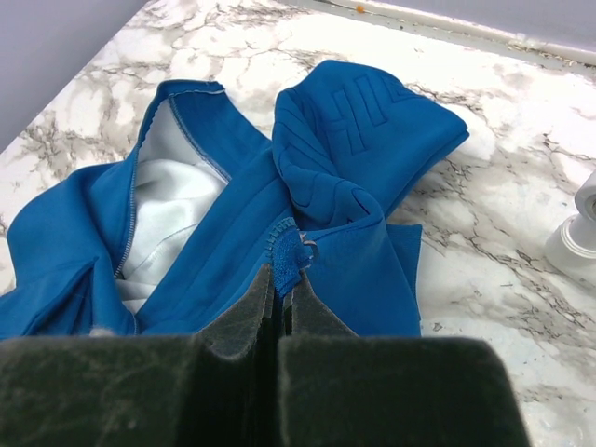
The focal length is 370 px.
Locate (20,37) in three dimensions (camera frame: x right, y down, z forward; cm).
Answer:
(-42.6, -28.6, 54.7)

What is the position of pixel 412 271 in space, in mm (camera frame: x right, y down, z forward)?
(90, 37, 294)

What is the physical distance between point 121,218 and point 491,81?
39.1 centimetres

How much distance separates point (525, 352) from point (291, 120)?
26.3 centimetres

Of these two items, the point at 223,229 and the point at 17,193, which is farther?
the point at 17,193

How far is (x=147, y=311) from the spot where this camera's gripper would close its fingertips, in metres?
0.20

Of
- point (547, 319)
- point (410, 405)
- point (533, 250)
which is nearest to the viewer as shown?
point (410, 405)

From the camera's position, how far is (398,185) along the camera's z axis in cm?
30.2

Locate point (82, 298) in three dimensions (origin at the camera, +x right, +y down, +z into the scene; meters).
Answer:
(-0.181, 0.060, 0.300)

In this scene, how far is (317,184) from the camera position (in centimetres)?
26.4

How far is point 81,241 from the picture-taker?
32.4 centimetres

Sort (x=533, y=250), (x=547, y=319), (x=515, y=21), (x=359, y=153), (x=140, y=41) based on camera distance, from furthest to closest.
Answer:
(x=140, y=41)
(x=515, y=21)
(x=359, y=153)
(x=533, y=250)
(x=547, y=319)

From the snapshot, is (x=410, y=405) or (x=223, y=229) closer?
(x=410, y=405)

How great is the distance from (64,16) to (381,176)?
59.9 cm

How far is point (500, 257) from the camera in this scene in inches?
11.87

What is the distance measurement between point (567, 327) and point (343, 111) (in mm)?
267

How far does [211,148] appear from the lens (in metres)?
0.41

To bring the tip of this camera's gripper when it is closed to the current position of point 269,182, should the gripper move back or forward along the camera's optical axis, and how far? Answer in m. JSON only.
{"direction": "forward", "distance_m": 0.155}

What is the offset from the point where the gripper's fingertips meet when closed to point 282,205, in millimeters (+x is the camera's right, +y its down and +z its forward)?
(-9, -36, 150)

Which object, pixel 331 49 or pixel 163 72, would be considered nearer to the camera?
pixel 331 49

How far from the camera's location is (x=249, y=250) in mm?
293

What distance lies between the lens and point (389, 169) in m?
0.31

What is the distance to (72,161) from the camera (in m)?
0.50

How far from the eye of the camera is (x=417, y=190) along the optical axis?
13.61 inches

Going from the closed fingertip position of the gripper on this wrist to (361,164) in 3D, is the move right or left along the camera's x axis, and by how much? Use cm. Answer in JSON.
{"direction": "right", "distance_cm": 6.2}

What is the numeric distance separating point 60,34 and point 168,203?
1.545 ft

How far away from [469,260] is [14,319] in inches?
15.37
